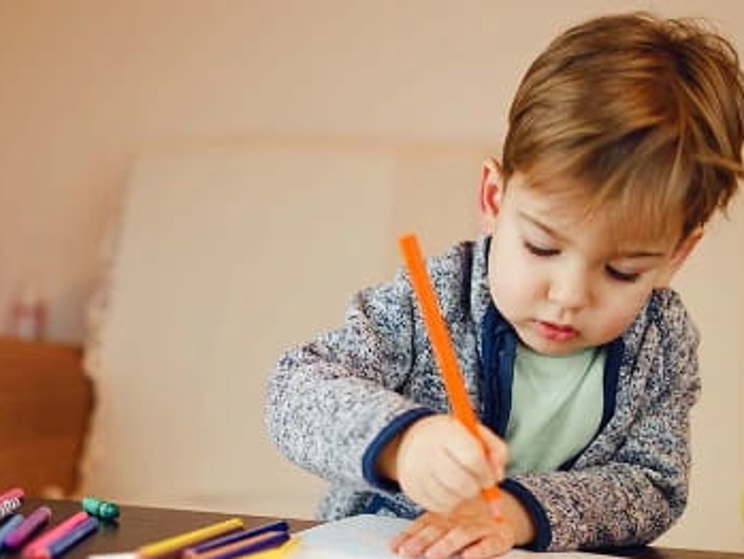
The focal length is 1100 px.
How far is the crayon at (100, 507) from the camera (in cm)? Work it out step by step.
Edges: (81, 504), (120, 515)
Physical size ≈ 2.4 cm
Size in pixels = √((120 - 81)² + (515 - 504)²) = 41 px
Distance = focal length · physical size / size in pixels = 1100 · 2.4 / 41 = 64.4 cm
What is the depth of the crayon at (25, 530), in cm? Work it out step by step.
Edges: (6, 548), (49, 508)
Physical size ≈ 3.2 cm
Size in pixels = √((49 - 6)² + (548 - 508)²) = 59 px
Distance = focal length · physical size / size in pixels = 1100 · 3.2 / 59 = 59.7 cm
